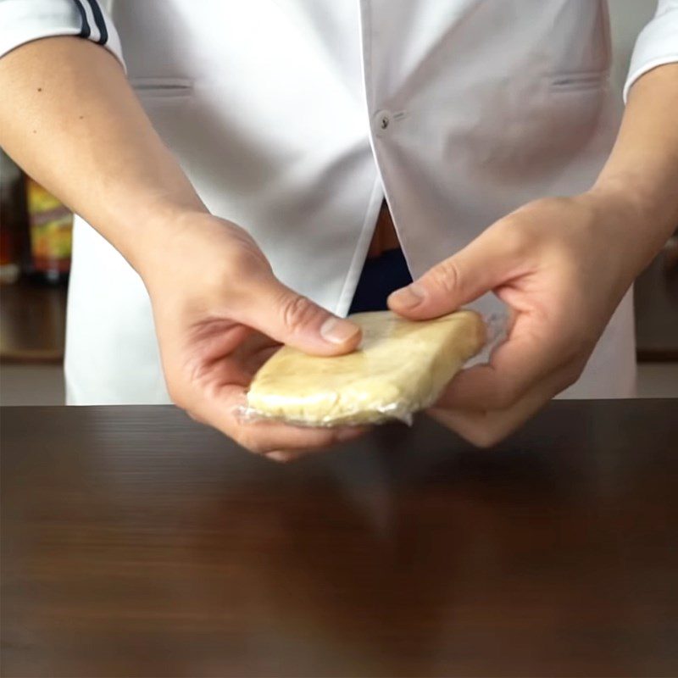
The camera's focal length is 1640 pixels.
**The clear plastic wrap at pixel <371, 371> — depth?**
~29.0 in

